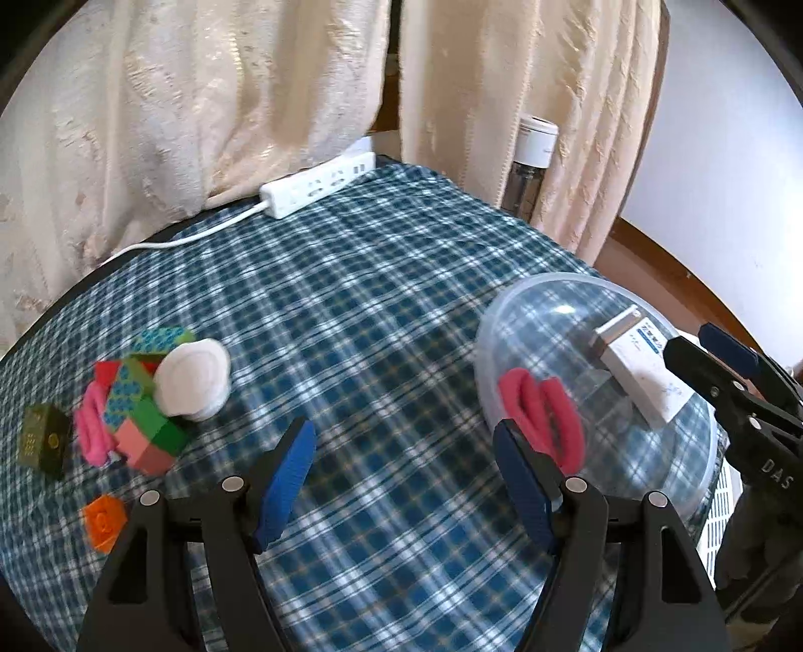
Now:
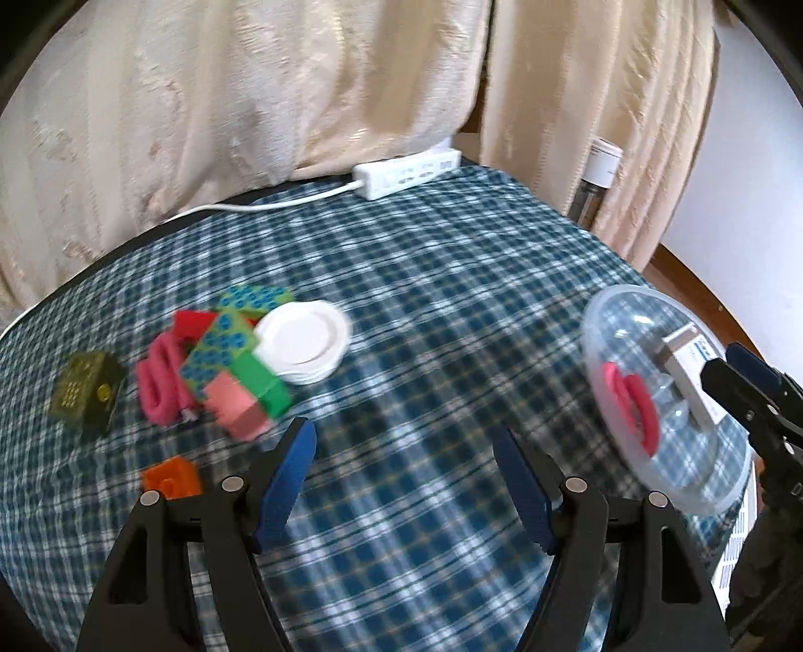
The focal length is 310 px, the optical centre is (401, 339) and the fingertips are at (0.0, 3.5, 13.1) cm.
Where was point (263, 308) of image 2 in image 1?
[165, 350]
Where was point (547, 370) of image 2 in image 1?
[441, 386]
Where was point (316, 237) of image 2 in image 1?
[222, 268]
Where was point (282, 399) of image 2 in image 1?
[178, 438]
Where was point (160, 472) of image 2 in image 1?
[94, 508]
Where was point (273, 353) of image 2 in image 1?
[167, 396]
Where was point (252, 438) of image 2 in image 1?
[161, 473]
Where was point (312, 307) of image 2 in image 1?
[201, 346]
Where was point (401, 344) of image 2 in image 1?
[284, 373]
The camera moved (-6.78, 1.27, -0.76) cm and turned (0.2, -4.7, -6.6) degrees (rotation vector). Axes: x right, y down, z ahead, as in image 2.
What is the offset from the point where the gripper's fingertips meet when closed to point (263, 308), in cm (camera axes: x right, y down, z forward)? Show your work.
Match in image 1: (165, 350)
Lens distortion: too large to triangulate
Estimated depth: about 21.9 cm
Right of the camera: about -10.5 cm
Down from the camera: about -2.3 cm
Offset = (right, down, depth) - fingertips = (-10.5, -2.3, 21.9) - (0.0, 3.5, 13.1) = (-10.5, -5.8, 8.8) cm
Would the fingertips close on that exact spot? no
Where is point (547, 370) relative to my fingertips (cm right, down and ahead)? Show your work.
Match in image 1: (441, 386)
Lens distortion: too large to triangulate
Estimated depth: about 21.1 cm
Right of the camera: about 10.8 cm
Down from the camera: about 2.4 cm
Offset = (right, down, depth) - fingertips = (10.8, 2.4, 21.1) - (0.0, 3.5, 13.1) = (10.8, -1.1, 8.0) cm
Would the fingertips close on that exact spot? no
